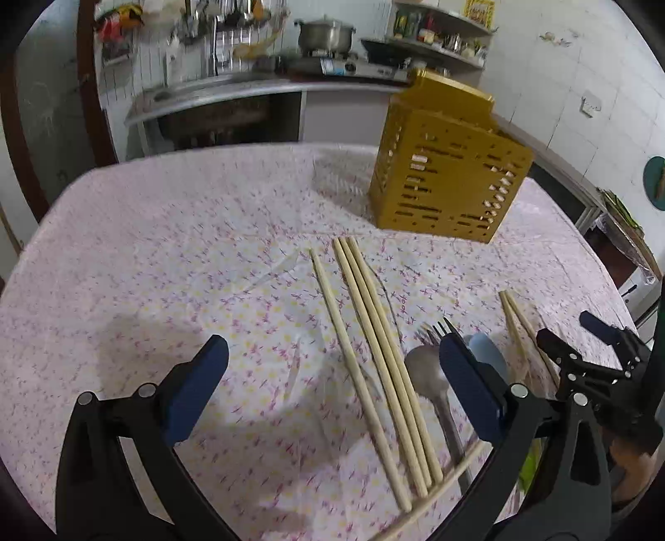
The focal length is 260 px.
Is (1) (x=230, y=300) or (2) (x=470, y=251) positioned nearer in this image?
(1) (x=230, y=300)

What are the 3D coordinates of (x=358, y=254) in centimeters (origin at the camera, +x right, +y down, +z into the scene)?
(2.4, -1.0, 23.1)

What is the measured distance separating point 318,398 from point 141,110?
90.1cm

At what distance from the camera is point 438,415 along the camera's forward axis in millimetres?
146

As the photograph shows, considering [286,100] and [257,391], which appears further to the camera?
[286,100]

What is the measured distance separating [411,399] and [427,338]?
5.2 cm

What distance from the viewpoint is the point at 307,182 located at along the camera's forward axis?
0.302 metres

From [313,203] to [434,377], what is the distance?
0.685 ft

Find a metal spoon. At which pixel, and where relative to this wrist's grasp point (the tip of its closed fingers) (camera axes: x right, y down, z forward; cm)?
[428,375], offset (7.0, 4.6, 3.5)

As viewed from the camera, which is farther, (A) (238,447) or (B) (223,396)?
(B) (223,396)

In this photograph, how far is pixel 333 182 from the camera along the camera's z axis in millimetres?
310

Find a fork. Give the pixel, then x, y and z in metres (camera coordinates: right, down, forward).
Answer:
(437, 330), at (0.084, 0.053, 0.190)

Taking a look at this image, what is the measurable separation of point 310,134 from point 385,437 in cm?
107.0

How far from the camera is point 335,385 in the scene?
156 mm

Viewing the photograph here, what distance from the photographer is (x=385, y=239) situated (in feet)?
0.828

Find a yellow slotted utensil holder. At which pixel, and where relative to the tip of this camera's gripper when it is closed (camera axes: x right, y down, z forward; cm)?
(448,179), offset (11.2, -11.7, 8.9)

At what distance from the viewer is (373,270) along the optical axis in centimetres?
22.5

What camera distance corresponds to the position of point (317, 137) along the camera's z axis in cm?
101.7

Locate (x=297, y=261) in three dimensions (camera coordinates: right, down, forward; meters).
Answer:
(-0.030, -0.003, 0.220)

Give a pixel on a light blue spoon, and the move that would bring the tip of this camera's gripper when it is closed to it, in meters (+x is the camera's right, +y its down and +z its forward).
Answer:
[488, 353], offset (0.127, 0.037, 0.042)

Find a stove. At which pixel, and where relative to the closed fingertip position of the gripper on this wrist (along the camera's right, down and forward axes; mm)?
[354, 68], offset (94, -866, 722)

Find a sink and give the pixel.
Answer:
[216, 91]

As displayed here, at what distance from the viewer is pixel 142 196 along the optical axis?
0.839 ft
